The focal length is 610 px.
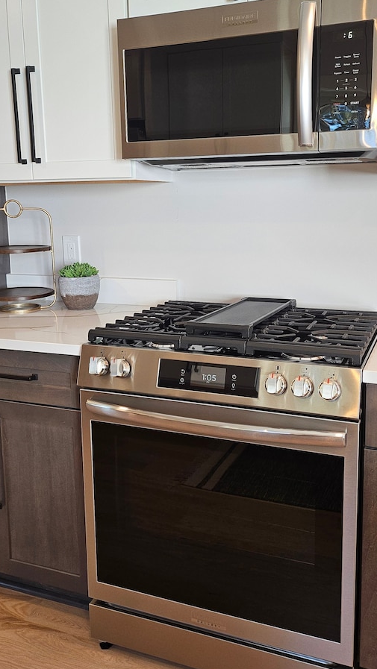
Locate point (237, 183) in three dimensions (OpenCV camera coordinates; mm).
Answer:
(174, -542, 2171)

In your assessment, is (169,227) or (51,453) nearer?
(51,453)

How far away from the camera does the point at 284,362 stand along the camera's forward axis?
1.52 m

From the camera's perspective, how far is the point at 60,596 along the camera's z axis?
6.93 feet

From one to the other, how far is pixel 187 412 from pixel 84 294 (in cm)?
84

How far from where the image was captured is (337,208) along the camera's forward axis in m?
2.04

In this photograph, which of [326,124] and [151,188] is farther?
[151,188]

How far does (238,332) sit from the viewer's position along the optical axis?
1.64 metres

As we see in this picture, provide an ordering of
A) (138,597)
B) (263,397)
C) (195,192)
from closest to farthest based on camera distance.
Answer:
(263,397)
(138,597)
(195,192)

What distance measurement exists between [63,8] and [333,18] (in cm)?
91

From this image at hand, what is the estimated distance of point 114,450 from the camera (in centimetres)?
179

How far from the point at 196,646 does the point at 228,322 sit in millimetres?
913

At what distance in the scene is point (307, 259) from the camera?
2.12m

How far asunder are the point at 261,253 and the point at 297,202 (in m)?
0.22

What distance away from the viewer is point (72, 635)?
198 centimetres

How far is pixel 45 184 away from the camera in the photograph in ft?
8.08

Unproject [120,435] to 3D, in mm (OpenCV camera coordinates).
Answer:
(-193, 285, 1767)

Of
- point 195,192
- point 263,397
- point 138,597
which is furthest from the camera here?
point 195,192

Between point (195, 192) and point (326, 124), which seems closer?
point (326, 124)

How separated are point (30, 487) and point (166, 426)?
0.60 metres

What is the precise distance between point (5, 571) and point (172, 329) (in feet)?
3.42

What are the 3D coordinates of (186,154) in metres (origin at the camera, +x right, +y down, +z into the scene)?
(-0.01, -0.55, 1.85)

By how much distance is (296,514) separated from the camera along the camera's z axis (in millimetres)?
1573
